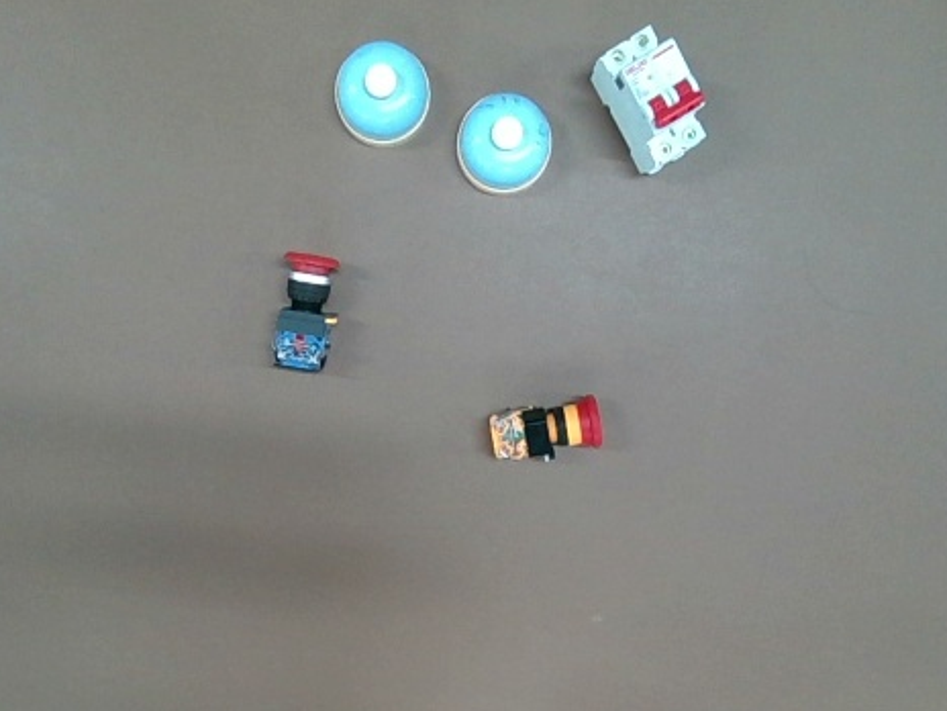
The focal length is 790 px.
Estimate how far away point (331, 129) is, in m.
0.541
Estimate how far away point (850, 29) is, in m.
0.524
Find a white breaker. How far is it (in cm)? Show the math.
Location: (650, 90)
Endpoints: (623, 41), (682, 153)
Span in the image = √((682 − 623)² + (153 − 41)²) = 127 px
Actual span ≈ 7.8 cm
Depth = focal length × actual span ÷ span in the image = 790 × 7.8 ÷ 127 = 48.5 cm
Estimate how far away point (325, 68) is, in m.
0.533
